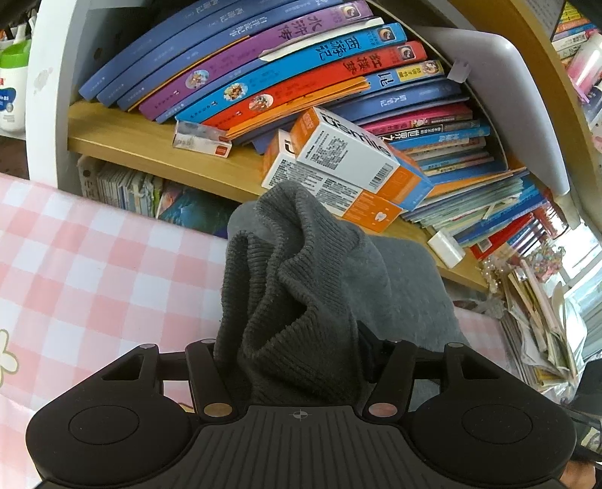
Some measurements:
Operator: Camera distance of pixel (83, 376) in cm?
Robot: 11.4 cm
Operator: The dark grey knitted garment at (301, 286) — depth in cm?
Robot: 9.9 cm
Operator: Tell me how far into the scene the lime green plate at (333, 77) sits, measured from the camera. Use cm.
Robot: lime green plate not found
